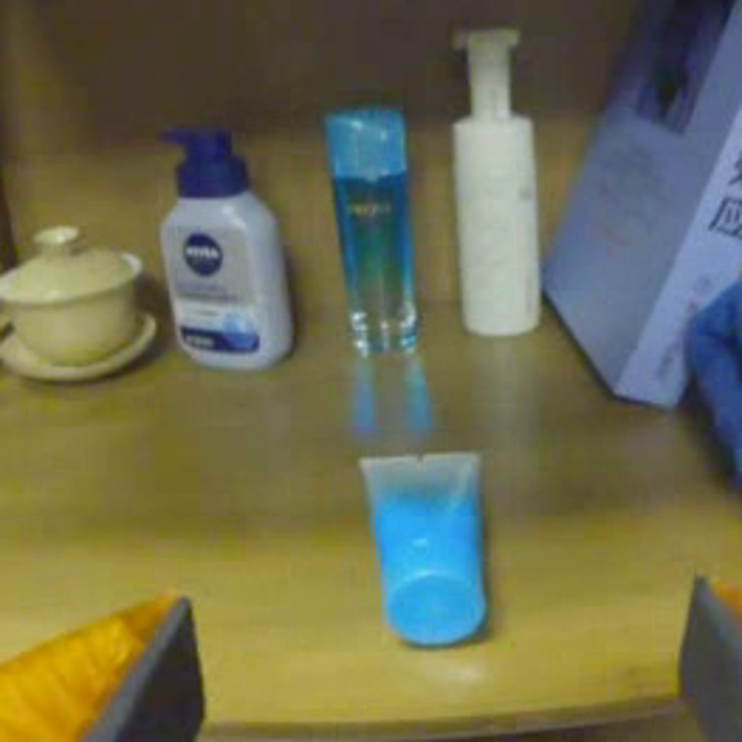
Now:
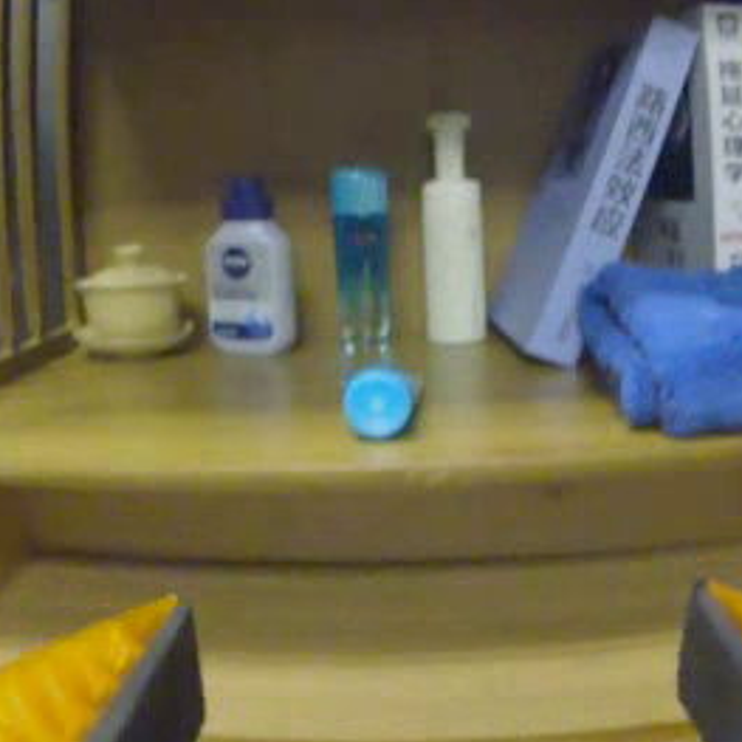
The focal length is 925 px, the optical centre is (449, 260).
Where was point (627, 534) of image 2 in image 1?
hidden
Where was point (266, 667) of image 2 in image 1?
out of view
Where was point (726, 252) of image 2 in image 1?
out of view
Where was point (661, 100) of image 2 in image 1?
out of view
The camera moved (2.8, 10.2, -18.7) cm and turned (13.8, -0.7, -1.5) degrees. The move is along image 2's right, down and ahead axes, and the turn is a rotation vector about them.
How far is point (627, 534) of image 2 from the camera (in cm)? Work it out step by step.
In image 1: hidden, so can't triangulate
Depth by eye ≈ 51.7 cm
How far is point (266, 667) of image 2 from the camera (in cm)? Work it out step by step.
In image 1: out of view, so can't triangulate
Depth by eye ≈ 39.2 cm
